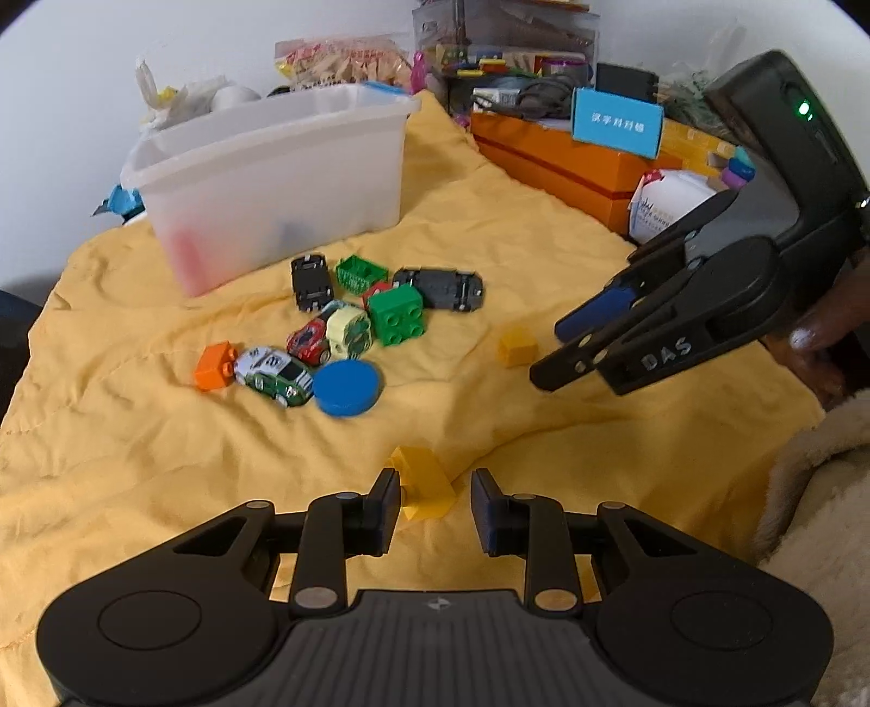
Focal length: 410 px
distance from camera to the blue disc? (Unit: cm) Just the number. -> 22.6
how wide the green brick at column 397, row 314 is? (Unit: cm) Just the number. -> 3.4
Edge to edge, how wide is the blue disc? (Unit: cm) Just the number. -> 4.0
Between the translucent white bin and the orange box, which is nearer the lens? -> translucent white bin
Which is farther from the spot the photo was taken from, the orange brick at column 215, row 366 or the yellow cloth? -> orange brick
